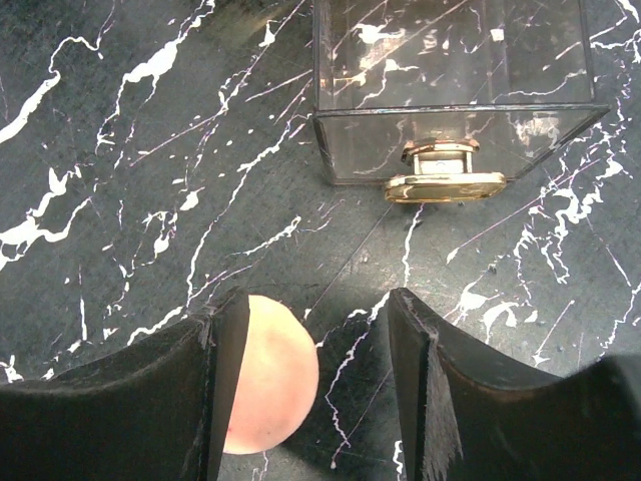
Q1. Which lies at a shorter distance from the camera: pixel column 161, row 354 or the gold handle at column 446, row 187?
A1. pixel column 161, row 354

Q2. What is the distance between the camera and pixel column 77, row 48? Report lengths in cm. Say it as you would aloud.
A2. twenty-one centimetres

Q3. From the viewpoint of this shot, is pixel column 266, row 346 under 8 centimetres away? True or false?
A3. false

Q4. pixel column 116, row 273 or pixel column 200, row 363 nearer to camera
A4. pixel column 200, row 363

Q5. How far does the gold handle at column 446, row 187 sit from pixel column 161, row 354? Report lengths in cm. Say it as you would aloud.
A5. nine centimetres

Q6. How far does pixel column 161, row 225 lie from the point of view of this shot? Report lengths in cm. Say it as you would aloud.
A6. nineteen centimetres

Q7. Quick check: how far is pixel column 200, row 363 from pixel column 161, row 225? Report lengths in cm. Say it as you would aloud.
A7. eleven centimetres

